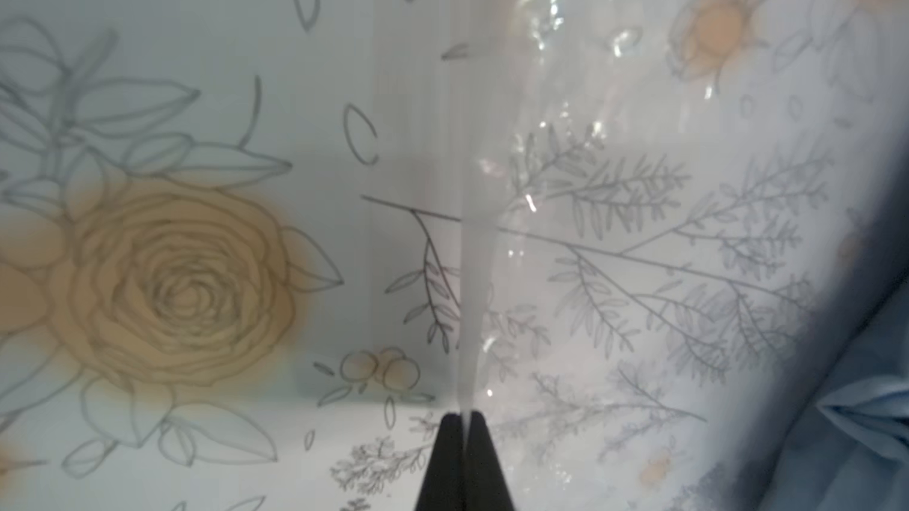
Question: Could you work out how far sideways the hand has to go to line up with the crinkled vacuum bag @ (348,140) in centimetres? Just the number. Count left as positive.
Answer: 2.0

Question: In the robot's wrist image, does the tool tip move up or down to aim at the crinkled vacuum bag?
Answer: up

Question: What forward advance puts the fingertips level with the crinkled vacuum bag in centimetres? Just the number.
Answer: 1.0

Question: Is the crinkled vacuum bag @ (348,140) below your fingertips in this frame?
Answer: no

